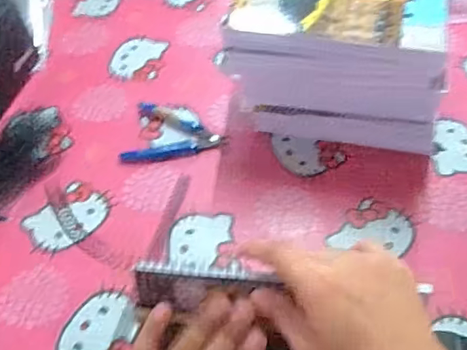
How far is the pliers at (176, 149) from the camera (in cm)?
60.6
